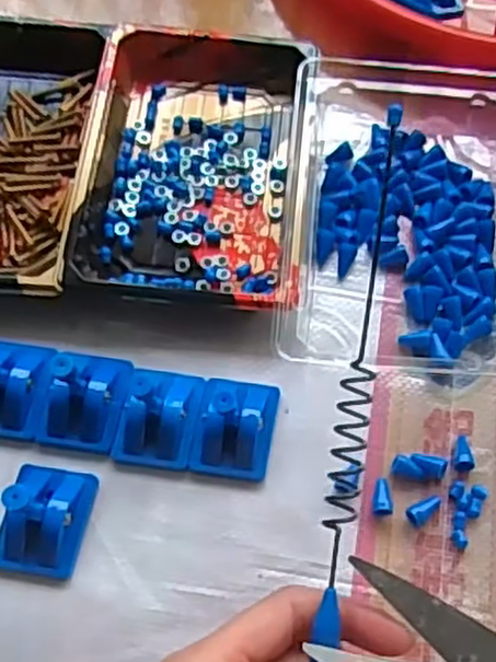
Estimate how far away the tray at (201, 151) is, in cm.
40.0
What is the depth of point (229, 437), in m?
0.345
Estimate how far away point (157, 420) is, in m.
0.345
